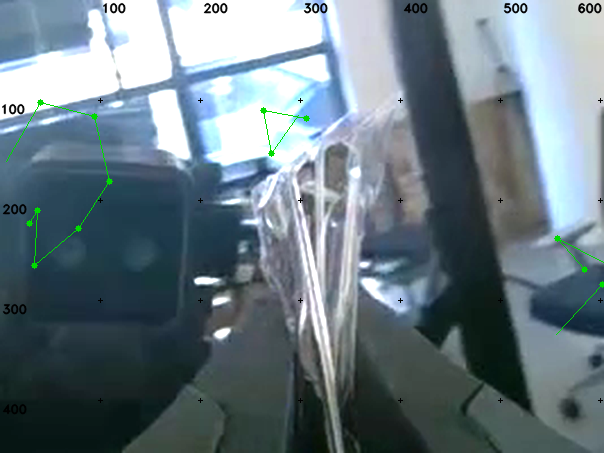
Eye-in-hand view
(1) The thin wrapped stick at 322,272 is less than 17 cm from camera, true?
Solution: yes
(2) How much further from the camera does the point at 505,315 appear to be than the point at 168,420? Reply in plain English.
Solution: The front-to-back separation from the point at 168,420 back to the point at 505,315 is 53.3 cm.
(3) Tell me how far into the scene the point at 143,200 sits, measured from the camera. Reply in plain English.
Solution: The scene depth at the point at 143,200 is 19.5 cm.
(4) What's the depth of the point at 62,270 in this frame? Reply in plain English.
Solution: The range from the camera to the point at 62,270 is 19.2 cm.
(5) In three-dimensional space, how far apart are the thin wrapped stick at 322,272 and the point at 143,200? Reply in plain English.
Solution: Going straight from the thin wrapped stick at 322,272 to the point at 143,200 covers 10.8 cm.
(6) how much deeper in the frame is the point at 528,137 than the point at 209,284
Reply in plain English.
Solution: Seen from the camera, the point at 528,137 lies further off than the point at 209,284 by about 450.0 cm.
